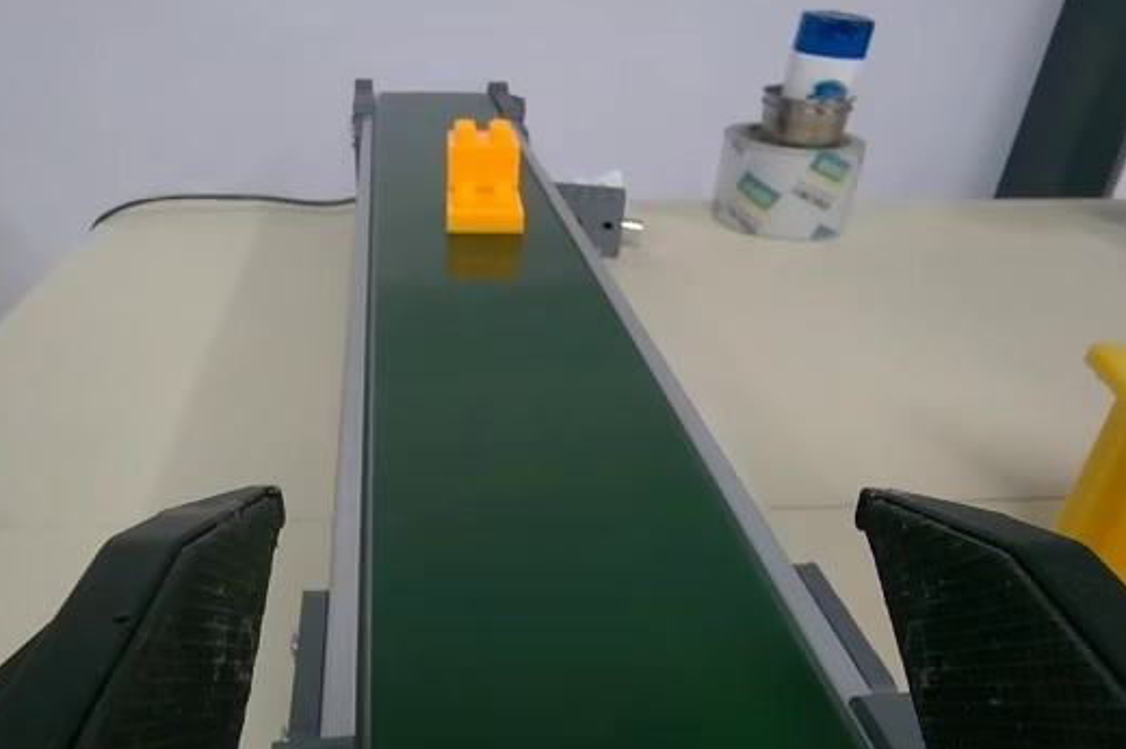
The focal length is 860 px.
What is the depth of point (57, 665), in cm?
6.4
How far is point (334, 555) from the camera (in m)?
0.166
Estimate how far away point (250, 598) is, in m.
0.094
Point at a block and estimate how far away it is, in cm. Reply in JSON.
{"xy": [488, 176], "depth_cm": 34.0}
